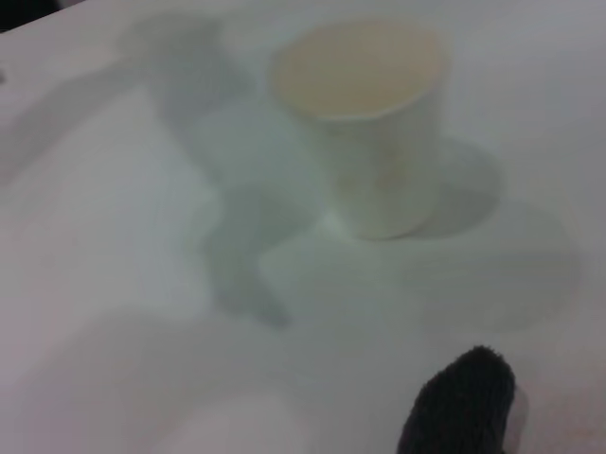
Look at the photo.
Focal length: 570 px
**what depth is the surface at 224,390 at**
Around 0.237 m

**In this picture, how far from the camera is the surface at 514,419?**
Around 0.204 m

**Estimate the distance between the camera and the surface at 245,112.**
Around 0.366 m

**Estimate depth: the surface at 437,189.**
Around 0.279 m

**What's the spatial distance between the surface at 514,419 and the surface at 231,244?**
Around 0.154 m

**whether the surface at 231,244 is farther from the viewer than the surface at 103,426**
Yes

**I want to know how far the surface at 428,230 is from the camera.**
Around 0.270 m

**Distance of the surface at 224,390 relative to the surface at 437,189?**
Around 0.136 m

